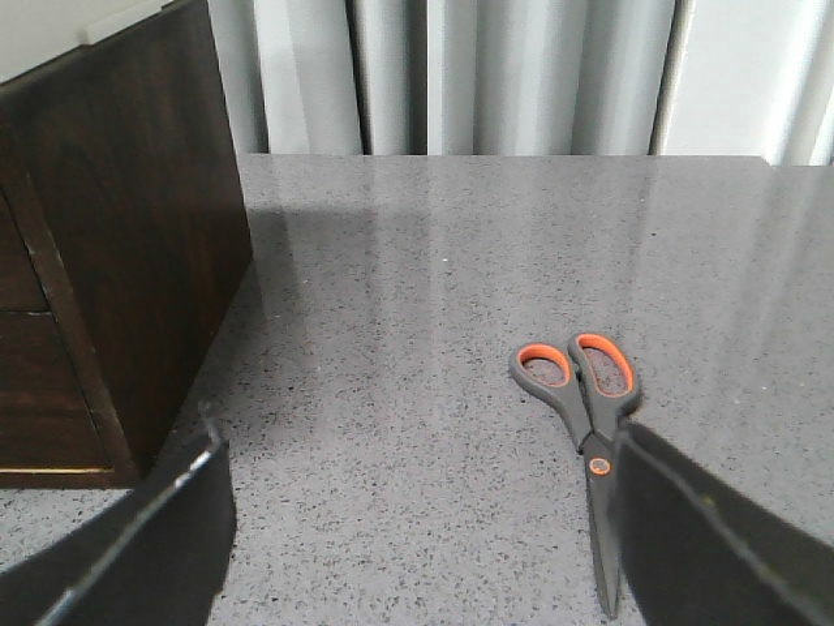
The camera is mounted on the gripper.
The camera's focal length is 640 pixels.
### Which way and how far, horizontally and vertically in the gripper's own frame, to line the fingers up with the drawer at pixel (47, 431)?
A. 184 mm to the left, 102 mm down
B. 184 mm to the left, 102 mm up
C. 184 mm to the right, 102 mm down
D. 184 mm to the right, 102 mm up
A

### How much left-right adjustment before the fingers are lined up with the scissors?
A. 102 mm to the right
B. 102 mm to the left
A

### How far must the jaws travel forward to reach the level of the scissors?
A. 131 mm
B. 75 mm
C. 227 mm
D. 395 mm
C

